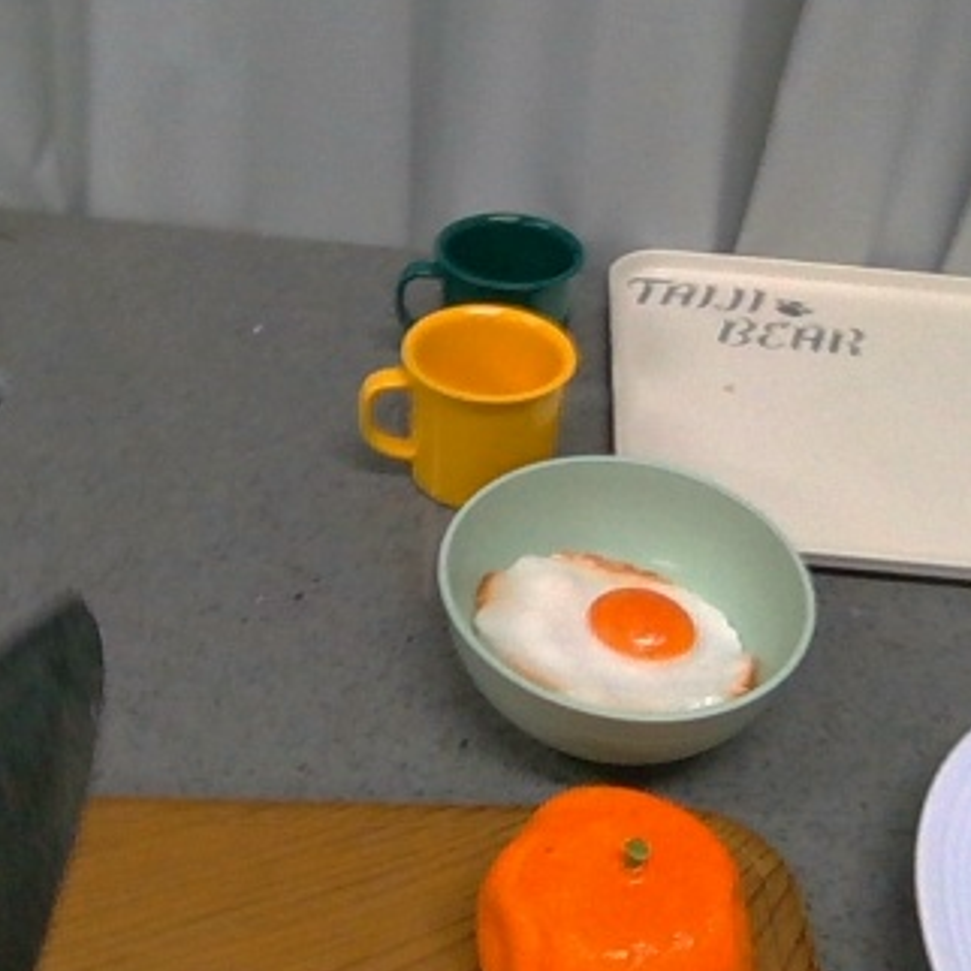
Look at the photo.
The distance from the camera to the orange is thirty centimetres.
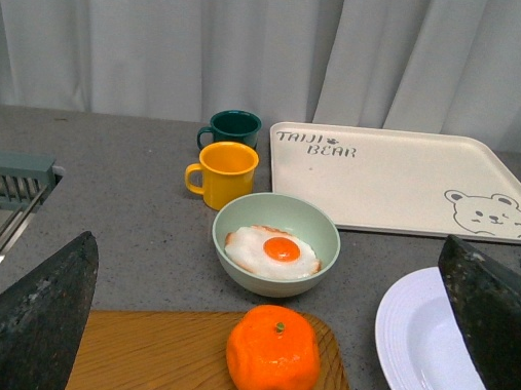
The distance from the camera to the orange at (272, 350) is thirty centimetres.
